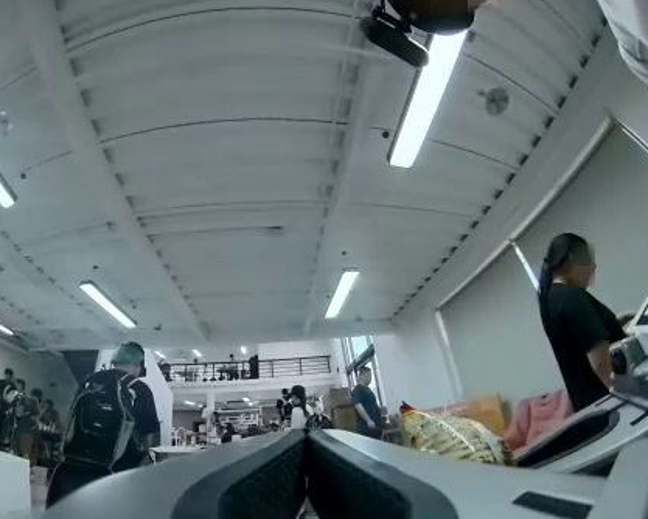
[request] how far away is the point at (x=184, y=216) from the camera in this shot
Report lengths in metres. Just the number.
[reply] 2.04
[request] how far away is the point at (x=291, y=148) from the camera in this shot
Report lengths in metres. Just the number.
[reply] 1.80
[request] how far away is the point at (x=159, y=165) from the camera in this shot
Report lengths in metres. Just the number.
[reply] 1.62
